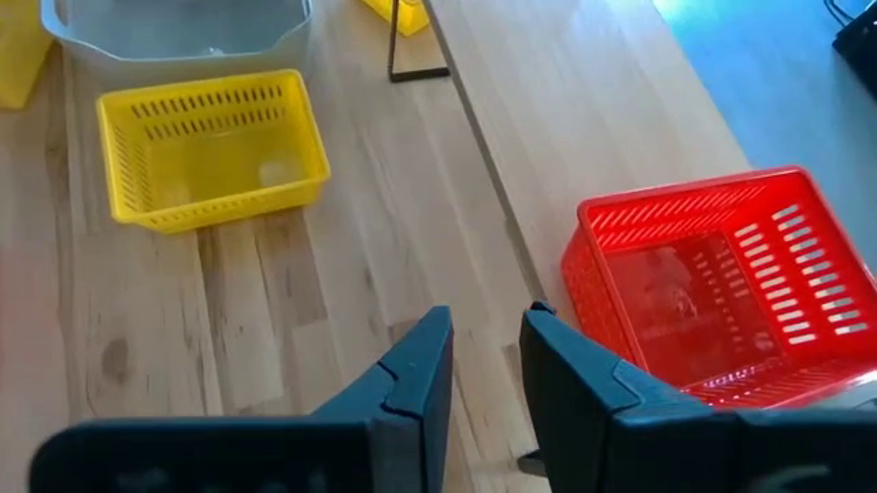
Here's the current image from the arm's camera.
1. Do the fingers need to come up or go down in the wrist cam's view to aim at the thin black shelf leg at (436, 73)?
up
2. is the thin black shelf leg at (436, 73) left of the jaws
yep
3. Side offset from my fingertips to the yellow basket at (214, 152)? (in m)
left: 0.223 meters
4. What advance is still needed to bring the fingertips level with the red basket at (720, 281)? (in m)
0.164 meters
5. what's the forward distance to the yellow basket at (214, 152) from the fingertips along the gripper's axis
(in m)
0.311 meters
6. What forward distance along the tool axis separates the fingertips from the thin black shelf leg at (436, 73)? (in m)
0.435 meters
7. Say whether the red basket at (720, 281) is left of the gripper.
nope
